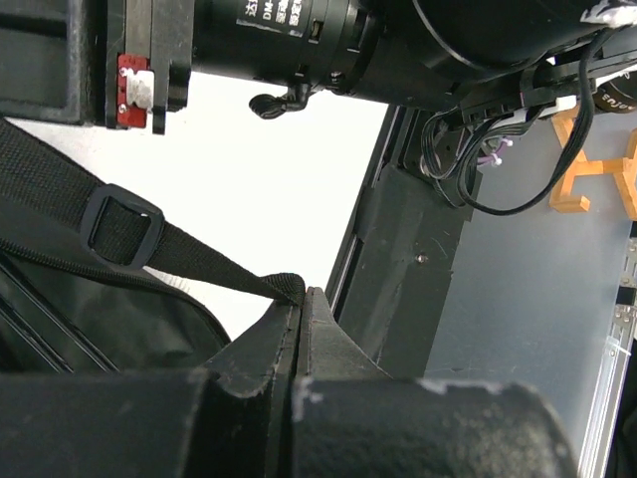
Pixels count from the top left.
Input: What is the true 3D distance from pixel column 515, row 234 to pixel column 225, row 357? Roughly is fine.
Output: 57 cm
Input: depth of pixel column 225, row 357
Roughly is fine.
Output: 9 cm
Input: Range to pixel column 515, row 234? Roughly is fine.
Output: 57 cm
Input: Please report the distance between the lens and pixel column 573, row 210. Roughly is fine.
Output: 59 cm
Input: Which of pixel column 287, row 187 or pixel column 519, row 336 is the shorter distance from the camera?
Output: pixel column 287, row 187
